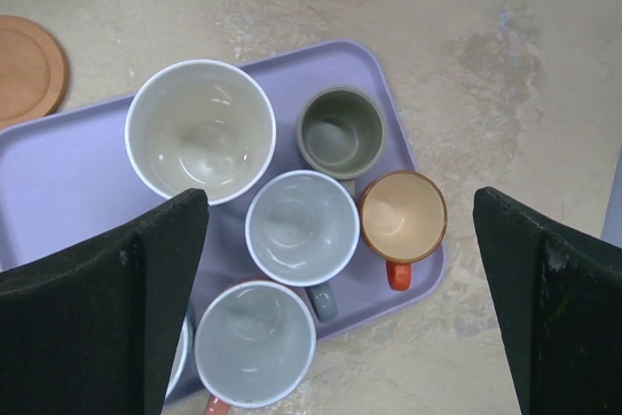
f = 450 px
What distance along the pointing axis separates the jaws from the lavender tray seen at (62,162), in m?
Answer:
0.116 m
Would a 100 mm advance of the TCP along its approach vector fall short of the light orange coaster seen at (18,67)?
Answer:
yes
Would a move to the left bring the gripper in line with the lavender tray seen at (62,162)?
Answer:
yes
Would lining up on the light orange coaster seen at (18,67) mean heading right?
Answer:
no
